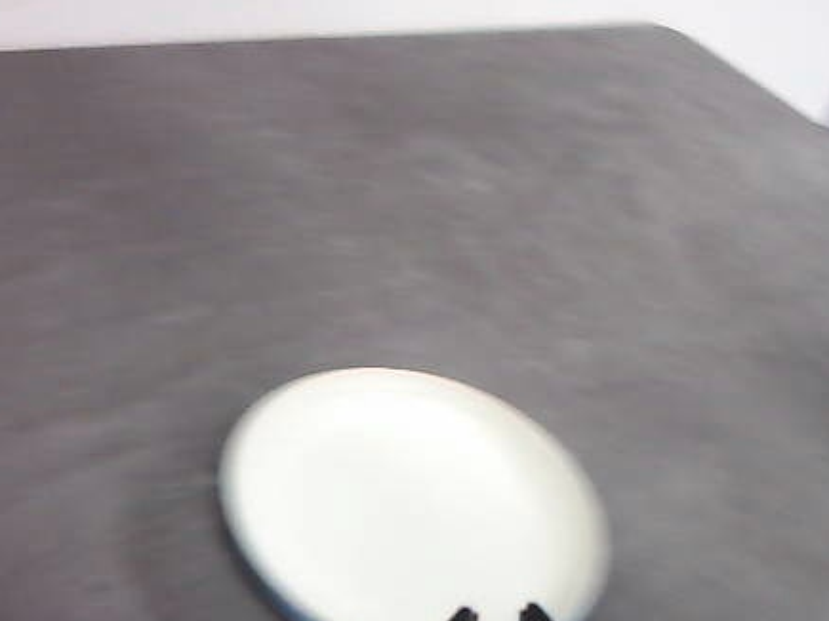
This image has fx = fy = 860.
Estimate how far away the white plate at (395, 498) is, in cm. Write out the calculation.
True size ≈ 22.3 cm
Edges: (224, 513), (606, 521)
Size in the image = sqrt((606 - 224)^2 + (521 - 513)^2) = 382 px
Distance from the camera = focal length * true size / size in the image = 860 * 22.3 / 382 = 50.2 cm
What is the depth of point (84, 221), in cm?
60.5
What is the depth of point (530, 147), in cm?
85.7
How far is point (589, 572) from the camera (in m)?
0.48
